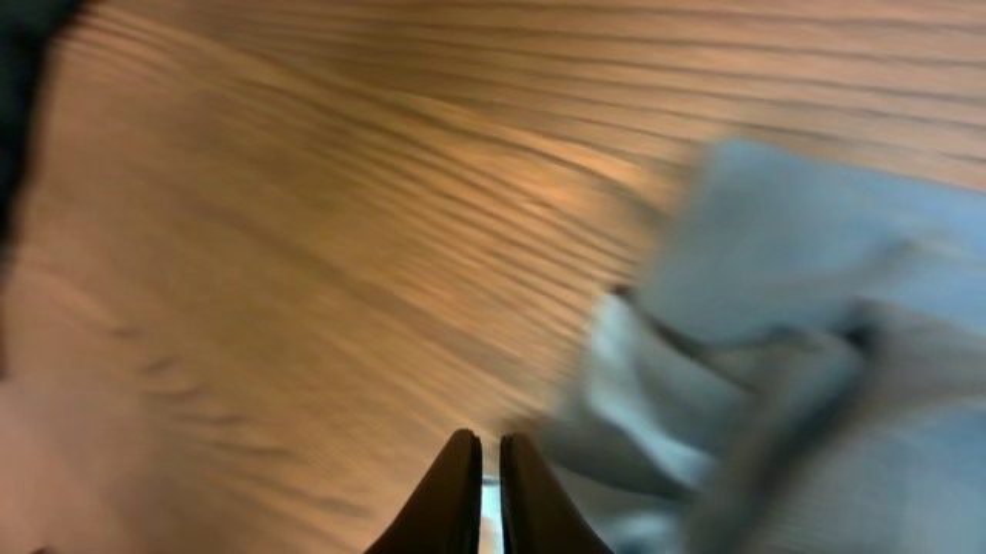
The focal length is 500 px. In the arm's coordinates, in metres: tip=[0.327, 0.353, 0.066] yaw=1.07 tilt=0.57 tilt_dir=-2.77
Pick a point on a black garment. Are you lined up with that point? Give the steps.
Black garment: at (28, 39)
Spot straight below the gripper: (590, 368)
Gap right in the picture ≈ -0.317 m
Gap up in the picture ≈ 0.152 m
Picture right, in the arm's axes = (cos(yaw), sin(yaw)) = (cos(1.07), sin(1.07)) = (0.480, 0.877)
Picture up, in the arm's axes = (-sin(yaw), cos(yaw)) = (-0.877, 0.480)
Move = gap right · picture right + gap up · picture up = -0.317 · (0.480, 0.877) + 0.152 · (-0.877, 0.480) = (-0.285, -0.205) m
Goal = tip + move = (0.327, 0.353) + (-0.285, -0.205) = (0.042, 0.148) m
Length of the move = √((-0.285)² + (-0.205)²) = 0.351 m
Lined up (within 0.02 m)? 0.351 ≥ 0.02, so no
